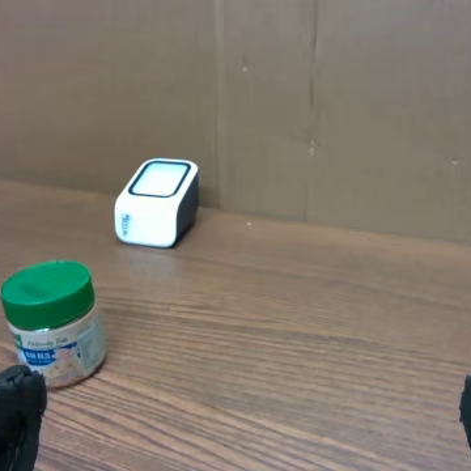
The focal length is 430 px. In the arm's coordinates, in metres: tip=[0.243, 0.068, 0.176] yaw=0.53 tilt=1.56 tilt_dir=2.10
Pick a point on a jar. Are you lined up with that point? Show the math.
Jar: at (51, 312)
Spot straight below the gripper: below the picture
Offset right in the picture ≈ -0.153 m
Offset up in the picture ≈ 0.184 m
Picture right, in the arm's axes = (cos(yaw), sin(yaw)) = (cos(0.53), sin(0.53)) = (0.863, 0.506)
Picture up, in the arm's axes = (-sin(yaw), cos(yaw)) = (-0.506, 0.863)
Move = offset right × picture right + offset up × picture up = -0.153 × (0.863, 0.506) + 0.184 × (-0.506, 0.863) = (-0.225, 0.081) m
Target = tip + move = (0.243, 0.068) + (-0.225, 0.081) = (0.018, 0.149) m
Length of the move = √((-0.225)² + 0.081²) = 0.239 m
Lined up (within 0.02 m)? 0.239 ≥ 0.02, so no
